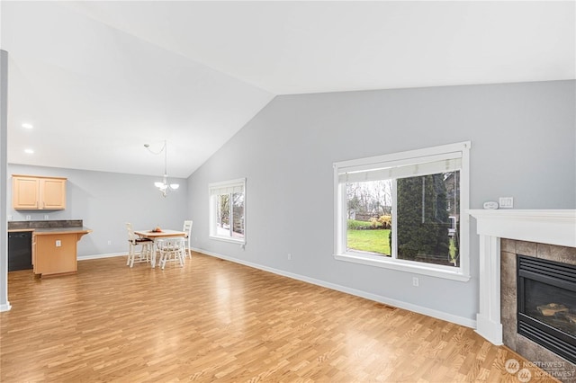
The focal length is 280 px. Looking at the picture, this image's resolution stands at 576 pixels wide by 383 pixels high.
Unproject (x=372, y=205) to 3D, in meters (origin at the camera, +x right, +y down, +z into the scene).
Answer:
(1.30, 0.22, 4.27)

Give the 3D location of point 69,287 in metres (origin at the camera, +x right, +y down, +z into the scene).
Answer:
(-3.67, 1.61, 4.64)

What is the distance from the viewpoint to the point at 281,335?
2857 millimetres

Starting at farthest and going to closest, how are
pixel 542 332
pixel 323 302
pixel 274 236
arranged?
pixel 274 236 → pixel 323 302 → pixel 542 332

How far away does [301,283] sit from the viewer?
4848 millimetres

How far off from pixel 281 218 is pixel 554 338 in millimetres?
4035

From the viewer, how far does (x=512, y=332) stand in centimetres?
258

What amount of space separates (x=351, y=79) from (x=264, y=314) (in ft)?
10.4

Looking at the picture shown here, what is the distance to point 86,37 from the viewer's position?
11.0ft

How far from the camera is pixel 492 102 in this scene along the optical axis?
2967 millimetres

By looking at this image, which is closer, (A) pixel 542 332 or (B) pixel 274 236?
(A) pixel 542 332

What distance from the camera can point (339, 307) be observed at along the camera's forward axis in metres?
3.68

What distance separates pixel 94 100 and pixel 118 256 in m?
4.64

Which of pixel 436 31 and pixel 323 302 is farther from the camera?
pixel 323 302

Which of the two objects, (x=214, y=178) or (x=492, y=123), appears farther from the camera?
(x=214, y=178)

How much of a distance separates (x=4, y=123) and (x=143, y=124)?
7.09 feet

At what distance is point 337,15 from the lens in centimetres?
210

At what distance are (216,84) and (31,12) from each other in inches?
91.1

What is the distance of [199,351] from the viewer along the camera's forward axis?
8.39 feet

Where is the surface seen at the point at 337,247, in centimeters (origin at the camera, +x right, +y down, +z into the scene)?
(79, 91, 446)

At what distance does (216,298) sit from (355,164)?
2900 millimetres

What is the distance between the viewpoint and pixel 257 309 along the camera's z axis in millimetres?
3602

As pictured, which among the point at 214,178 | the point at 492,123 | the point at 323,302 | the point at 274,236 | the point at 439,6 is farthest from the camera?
the point at 214,178
